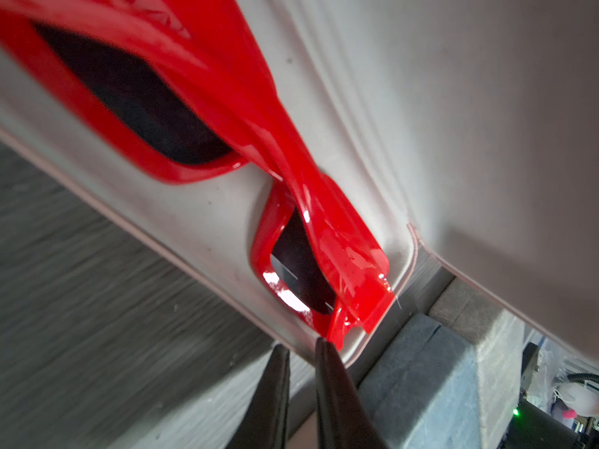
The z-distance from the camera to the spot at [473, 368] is 139 mm.
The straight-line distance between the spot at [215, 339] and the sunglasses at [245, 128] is 65 mm.
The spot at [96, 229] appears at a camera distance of 61 mm.
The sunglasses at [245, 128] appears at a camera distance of 63 mm.
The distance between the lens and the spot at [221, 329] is 87 mm.
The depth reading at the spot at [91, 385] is 68 mm.
